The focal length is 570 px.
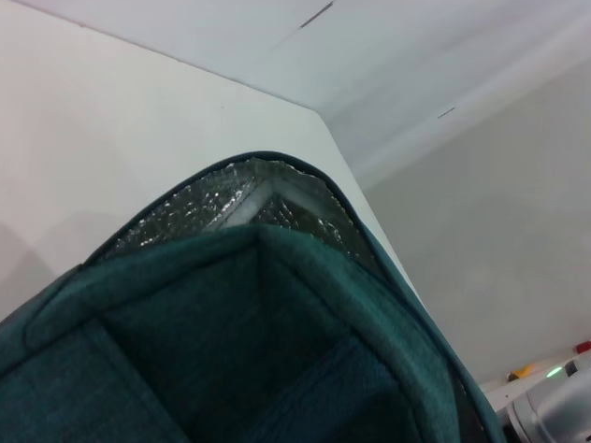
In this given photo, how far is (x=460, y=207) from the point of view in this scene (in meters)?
1.655

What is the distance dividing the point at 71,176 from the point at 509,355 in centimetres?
157.5

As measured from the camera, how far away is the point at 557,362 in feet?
5.298

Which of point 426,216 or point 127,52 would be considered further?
point 426,216

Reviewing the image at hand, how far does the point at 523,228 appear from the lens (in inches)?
63.65

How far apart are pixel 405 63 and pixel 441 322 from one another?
103.6 cm

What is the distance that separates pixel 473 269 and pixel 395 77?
90.7 centimetres

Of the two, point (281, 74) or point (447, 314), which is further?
point (447, 314)

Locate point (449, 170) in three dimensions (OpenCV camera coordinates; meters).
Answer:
(0.441, -0.147, 1.646)

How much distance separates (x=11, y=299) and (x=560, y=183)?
1548 millimetres

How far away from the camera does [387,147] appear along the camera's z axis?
1.359 meters

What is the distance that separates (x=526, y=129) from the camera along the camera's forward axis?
1572 mm

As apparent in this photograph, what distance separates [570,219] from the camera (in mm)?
1578

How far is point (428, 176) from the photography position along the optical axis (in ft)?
5.464

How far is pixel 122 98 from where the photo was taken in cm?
47.4

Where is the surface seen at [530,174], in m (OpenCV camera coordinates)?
(0.647, -0.130, 1.588)

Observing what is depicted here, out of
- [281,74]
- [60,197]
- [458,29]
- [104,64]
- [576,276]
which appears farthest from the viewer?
[576,276]

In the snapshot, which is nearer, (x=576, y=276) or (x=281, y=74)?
(x=281, y=74)

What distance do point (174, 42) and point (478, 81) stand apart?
2.679 ft

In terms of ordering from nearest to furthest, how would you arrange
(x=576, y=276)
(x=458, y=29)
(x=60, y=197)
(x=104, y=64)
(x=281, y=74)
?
(x=60, y=197)
(x=104, y=64)
(x=281, y=74)
(x=458, y=29)
(x=576, y=276)

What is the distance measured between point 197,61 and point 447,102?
30.16 inches

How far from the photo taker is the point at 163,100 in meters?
0.527

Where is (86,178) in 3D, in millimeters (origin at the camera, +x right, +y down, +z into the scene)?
(-143, -30, 392)
